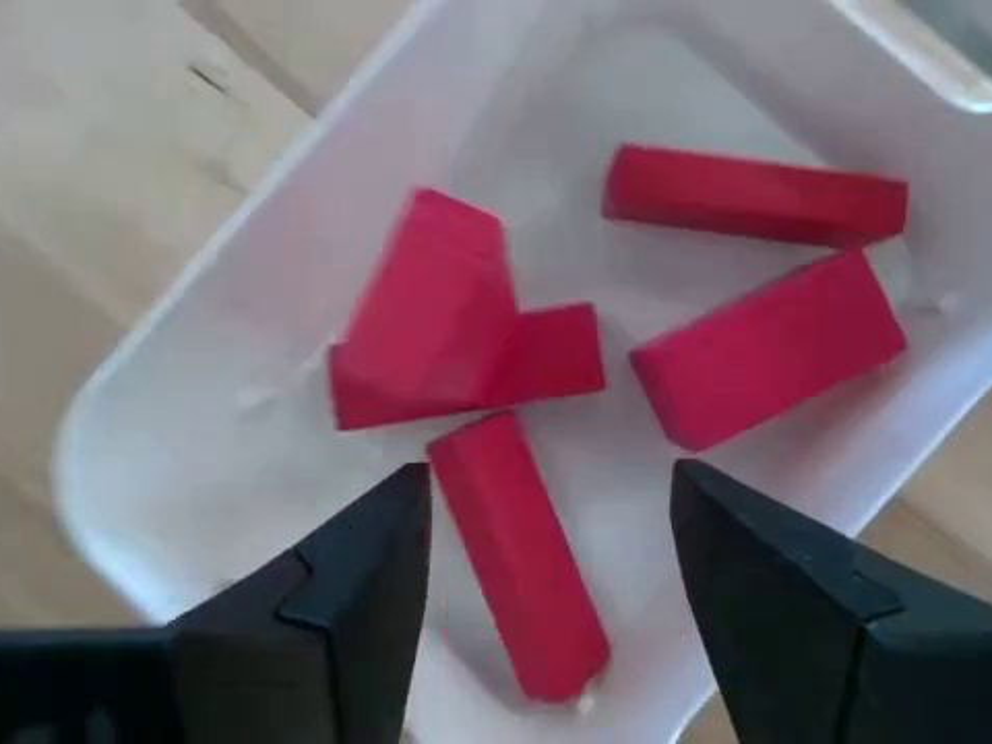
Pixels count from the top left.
(1) In 'from the camera, the red block at <484, 463> is on the ___ of the red bar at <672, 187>', which option is incorrect, left or right?
A) right
B) left
Solution: A
(2) If the robot clears objects from right to left in the image, which does it pick first, the red bar or the red block at <484, 463>?
A) the red block
B) the red bar
Solution: B
